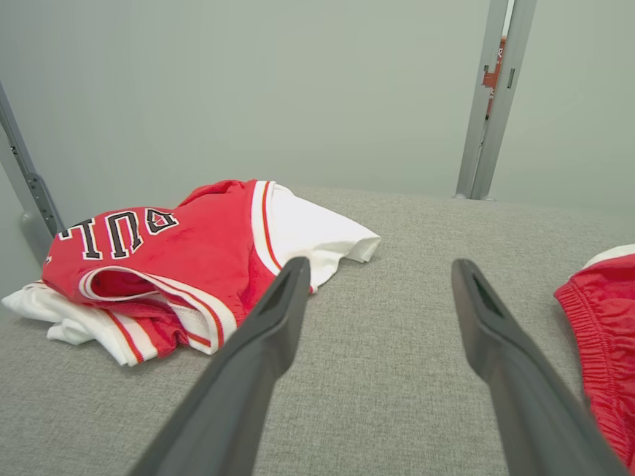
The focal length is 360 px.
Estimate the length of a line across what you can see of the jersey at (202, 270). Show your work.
Physical span ≈ 25.7 cm
Endpoints: (30, 317), (364, 227)
Span in pixels = √((364 - 30)² + (317 - 227)²) = 346 px
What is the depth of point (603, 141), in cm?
71.2
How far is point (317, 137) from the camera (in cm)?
74.0
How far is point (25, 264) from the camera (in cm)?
61.0
